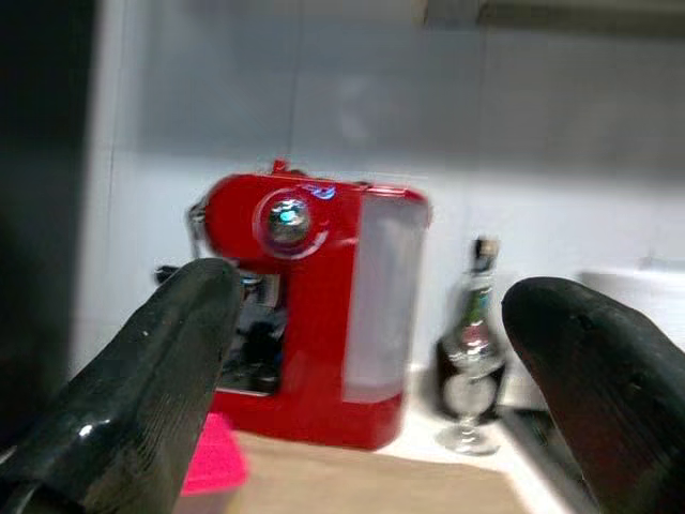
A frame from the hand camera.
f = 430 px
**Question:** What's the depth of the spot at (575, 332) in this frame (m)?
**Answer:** About 0.076 metres.

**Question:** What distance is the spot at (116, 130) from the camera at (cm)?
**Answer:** About 70.2 centimetres.

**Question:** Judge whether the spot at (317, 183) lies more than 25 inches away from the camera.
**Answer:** No.

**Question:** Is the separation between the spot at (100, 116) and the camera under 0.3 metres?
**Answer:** No.

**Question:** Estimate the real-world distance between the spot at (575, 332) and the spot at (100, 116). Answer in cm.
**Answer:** About 78.9 centimetres.

